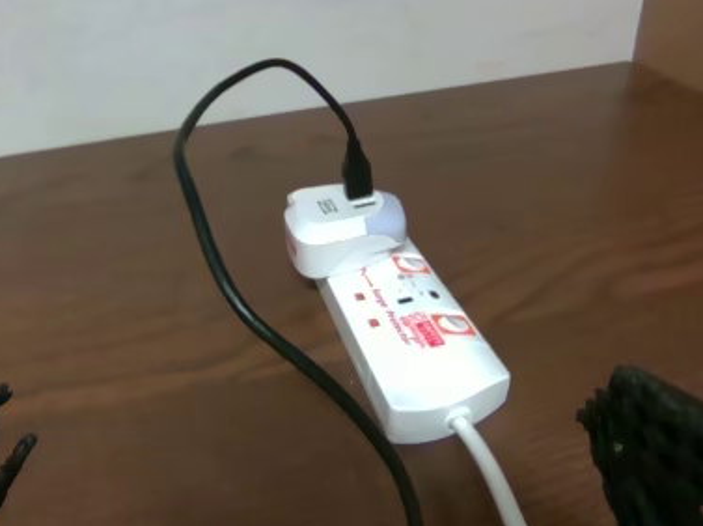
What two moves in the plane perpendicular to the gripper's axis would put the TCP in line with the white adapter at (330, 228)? Right by 0.03 metres / down by 0.08 metres
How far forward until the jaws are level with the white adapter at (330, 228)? ~0.23 metres
